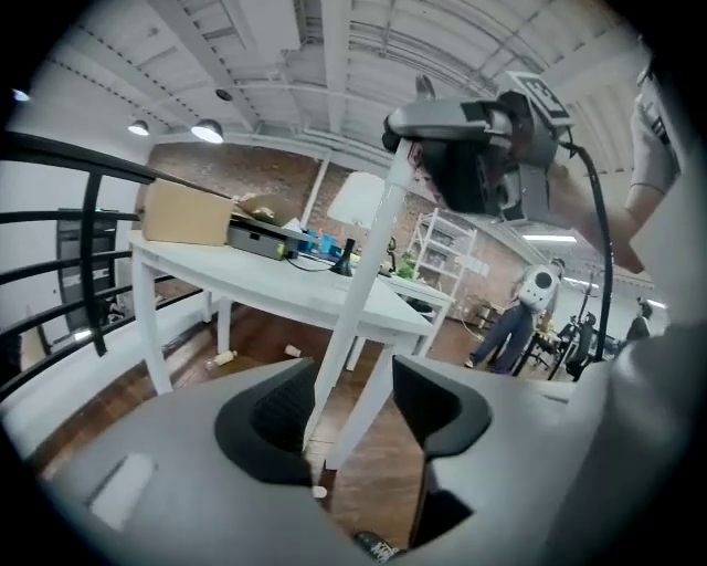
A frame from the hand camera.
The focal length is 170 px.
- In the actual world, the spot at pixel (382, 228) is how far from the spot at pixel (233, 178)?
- around 4.16 m
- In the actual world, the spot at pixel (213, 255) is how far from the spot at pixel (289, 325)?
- around 1.34 m
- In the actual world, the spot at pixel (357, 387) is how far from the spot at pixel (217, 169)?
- around 4.65 m
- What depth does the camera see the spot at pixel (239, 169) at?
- around 2.72 m
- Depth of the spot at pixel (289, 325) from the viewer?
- around 1.51 m
